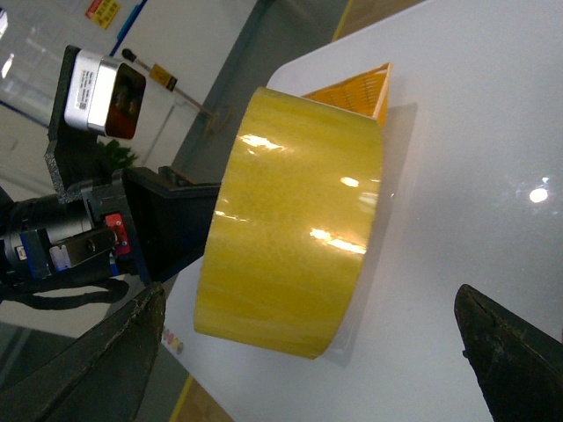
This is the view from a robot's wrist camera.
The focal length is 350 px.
Find the depth of the spot at pixel <523, 188>. Measure in inches.

14.9

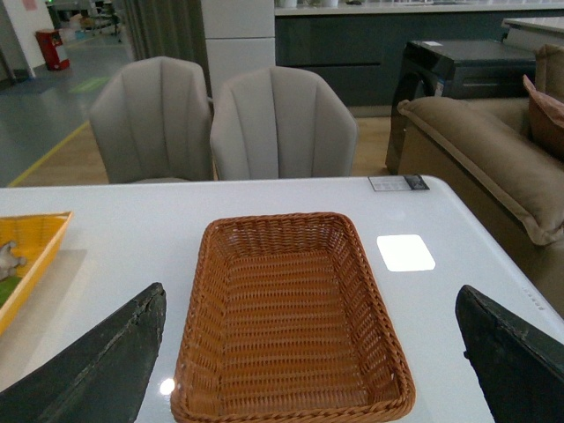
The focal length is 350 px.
Find the depth of the spot at pixel <477, 322>. Measure in inches.

3.5

